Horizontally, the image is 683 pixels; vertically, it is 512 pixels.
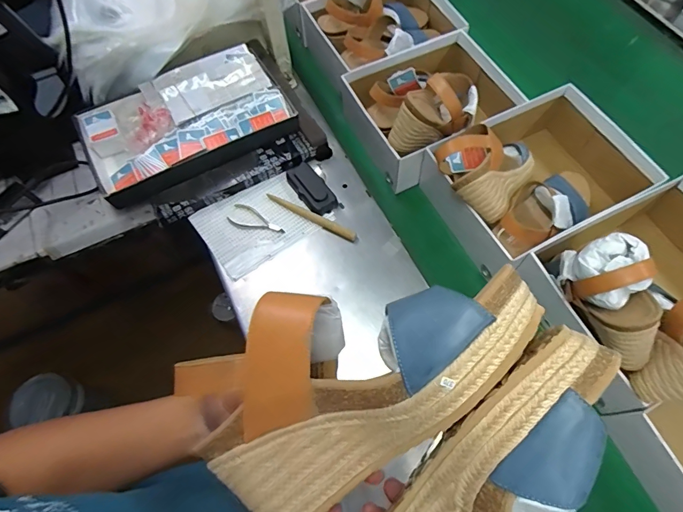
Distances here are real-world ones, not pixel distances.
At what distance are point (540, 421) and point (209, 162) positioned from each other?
2.159 ft

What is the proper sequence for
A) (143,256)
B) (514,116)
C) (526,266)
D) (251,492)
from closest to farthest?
(251,492) < (526,266) < (514,116) < (143,256)

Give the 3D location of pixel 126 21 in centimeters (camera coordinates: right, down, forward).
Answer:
(-38.6, -42.4, 75.5)

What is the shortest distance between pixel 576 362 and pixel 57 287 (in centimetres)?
153.8

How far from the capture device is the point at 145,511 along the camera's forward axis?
0.275m

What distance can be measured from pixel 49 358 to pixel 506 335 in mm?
1659

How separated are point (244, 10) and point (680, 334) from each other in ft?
2.800

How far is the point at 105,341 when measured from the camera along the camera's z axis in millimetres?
1491

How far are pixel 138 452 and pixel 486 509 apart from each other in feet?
0.888

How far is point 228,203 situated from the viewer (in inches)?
28.93

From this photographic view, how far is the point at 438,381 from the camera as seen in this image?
219 millimetres

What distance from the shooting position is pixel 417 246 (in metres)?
0.809

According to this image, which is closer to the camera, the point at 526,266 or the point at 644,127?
the point at 526,266

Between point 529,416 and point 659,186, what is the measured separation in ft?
1.939

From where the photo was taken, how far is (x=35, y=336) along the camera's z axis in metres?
1.398

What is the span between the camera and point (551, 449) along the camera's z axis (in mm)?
196

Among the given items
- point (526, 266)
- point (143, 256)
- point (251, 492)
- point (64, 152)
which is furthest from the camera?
point (143, 256)

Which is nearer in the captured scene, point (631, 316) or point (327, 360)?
point (327, 360)

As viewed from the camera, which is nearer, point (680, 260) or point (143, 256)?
point (680, 260)

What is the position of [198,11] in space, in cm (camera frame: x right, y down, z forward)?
(-25.4, -44.0, 74.4)

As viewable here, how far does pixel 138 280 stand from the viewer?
1435 mm

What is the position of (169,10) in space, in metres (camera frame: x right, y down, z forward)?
(-0.311, -0.449, 0.759)

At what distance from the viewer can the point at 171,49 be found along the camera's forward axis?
73.9cm
